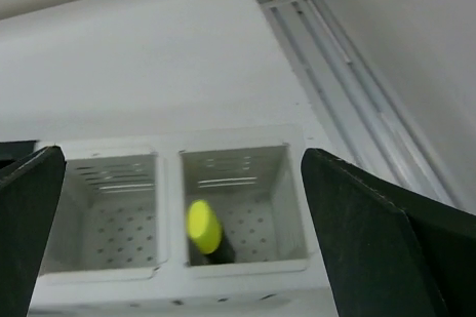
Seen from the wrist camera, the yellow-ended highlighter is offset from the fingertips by 1.6 cm to the right.
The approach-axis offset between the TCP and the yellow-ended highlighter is 1.5 cm.
